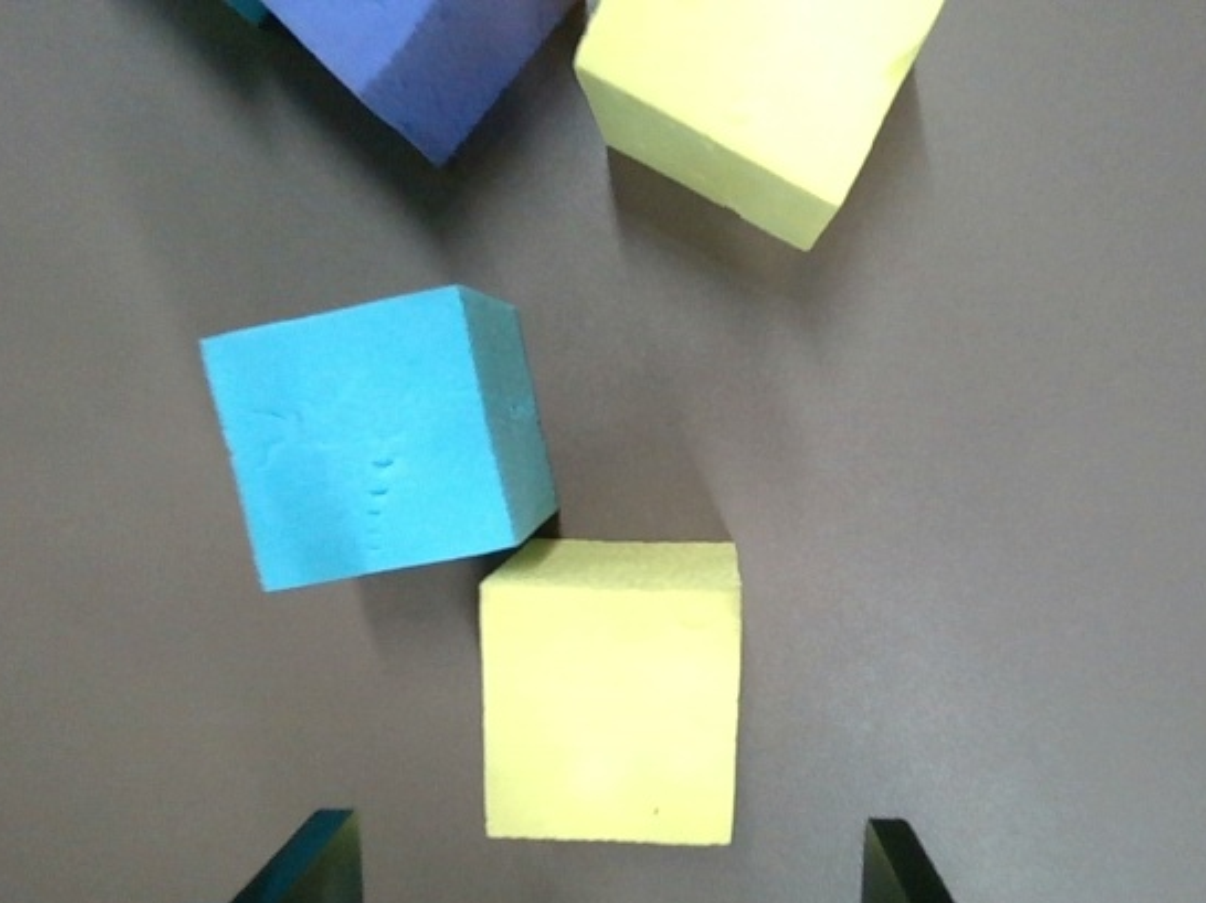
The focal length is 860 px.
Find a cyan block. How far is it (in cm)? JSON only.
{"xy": [372, 464], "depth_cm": 18.9}
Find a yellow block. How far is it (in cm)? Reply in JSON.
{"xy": [615, 692], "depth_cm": 19.7}
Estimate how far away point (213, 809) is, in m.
0.271
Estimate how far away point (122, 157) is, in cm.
23.7
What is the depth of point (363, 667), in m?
0.261
